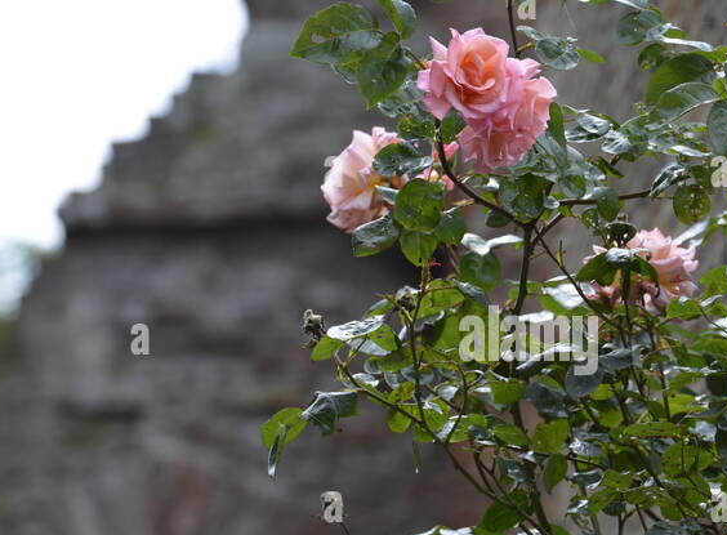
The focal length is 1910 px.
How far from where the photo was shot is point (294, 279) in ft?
32.3

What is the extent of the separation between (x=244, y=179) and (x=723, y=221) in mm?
7214

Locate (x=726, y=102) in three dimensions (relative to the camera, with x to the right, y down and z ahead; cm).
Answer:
(47, -22, 249)

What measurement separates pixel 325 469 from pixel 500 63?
7086 millimetres

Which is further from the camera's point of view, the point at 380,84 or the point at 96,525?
the point at 96,525

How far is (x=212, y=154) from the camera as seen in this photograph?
10.1 metres

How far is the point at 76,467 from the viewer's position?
9676 millimetres

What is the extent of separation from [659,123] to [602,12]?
4.61m

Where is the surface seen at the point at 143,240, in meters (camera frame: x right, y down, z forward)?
(-1.13, -0.14, 10.07)

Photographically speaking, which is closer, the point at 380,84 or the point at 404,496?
the point at 380,84

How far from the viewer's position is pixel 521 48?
2.51m

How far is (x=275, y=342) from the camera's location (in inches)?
384

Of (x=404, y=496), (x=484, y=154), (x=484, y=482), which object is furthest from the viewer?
(x=404, y=496)

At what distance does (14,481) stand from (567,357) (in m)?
7.46

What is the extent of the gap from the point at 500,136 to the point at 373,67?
0.63 ft

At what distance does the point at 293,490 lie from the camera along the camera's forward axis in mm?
9355

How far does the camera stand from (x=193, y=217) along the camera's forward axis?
9981 millimetres

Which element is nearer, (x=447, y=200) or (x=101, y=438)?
(x=447, y=200)

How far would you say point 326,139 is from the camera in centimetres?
1001

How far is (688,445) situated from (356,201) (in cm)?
57

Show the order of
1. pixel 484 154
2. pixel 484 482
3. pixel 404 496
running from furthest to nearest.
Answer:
pixel 404 496 > pixel 484 482 > pixel 484 154

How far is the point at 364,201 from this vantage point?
267 centimetres

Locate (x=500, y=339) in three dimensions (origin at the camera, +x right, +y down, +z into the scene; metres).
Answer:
(0.19, 0.10, 2.67)
